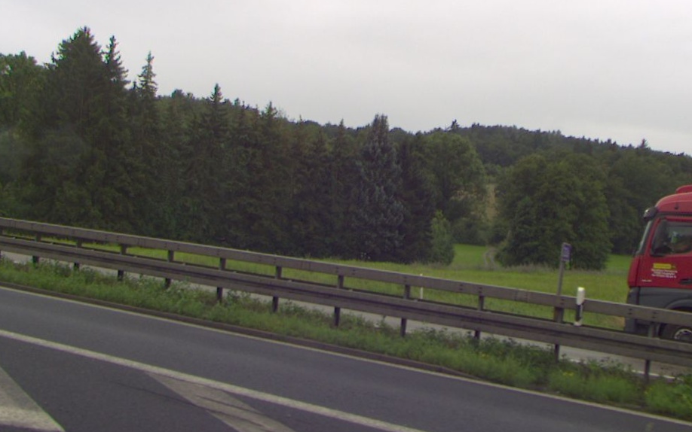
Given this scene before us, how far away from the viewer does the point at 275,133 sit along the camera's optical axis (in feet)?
258

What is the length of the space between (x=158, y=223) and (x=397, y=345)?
64.3 metres

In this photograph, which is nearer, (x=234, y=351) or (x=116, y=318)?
(x=234, y=351)

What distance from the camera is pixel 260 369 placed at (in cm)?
889

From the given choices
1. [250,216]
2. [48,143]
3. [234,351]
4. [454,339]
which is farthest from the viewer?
[250,216]

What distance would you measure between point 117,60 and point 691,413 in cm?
7107

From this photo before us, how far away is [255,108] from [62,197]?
2128 cm

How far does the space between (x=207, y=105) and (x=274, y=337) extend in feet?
219

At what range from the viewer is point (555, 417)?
26.9 feet

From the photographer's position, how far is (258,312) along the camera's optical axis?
13.0 m

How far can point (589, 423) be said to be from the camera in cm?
805

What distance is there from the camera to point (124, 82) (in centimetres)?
7310

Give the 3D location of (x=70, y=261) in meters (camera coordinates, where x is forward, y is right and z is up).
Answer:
(16.10, -5.91, -0.96)

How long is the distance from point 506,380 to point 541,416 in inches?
94.2

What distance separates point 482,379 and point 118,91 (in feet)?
235

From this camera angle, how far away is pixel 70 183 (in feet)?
227

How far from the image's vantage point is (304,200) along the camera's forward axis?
3138 inches

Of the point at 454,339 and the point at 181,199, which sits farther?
the point at 181,199

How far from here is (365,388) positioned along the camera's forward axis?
8.56 metres

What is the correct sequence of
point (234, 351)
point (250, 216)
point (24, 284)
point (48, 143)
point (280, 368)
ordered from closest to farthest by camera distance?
point (280, 368) < point (234, 351) < point (24, 284) < point (48, 143) < point (250, 216)

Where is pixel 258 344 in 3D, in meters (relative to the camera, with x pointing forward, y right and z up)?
(11.11, -1.31, -1.86)

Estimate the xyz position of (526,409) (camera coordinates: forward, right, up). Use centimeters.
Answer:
(839, 207, -215)

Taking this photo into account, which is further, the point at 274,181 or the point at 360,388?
the point at 274,181
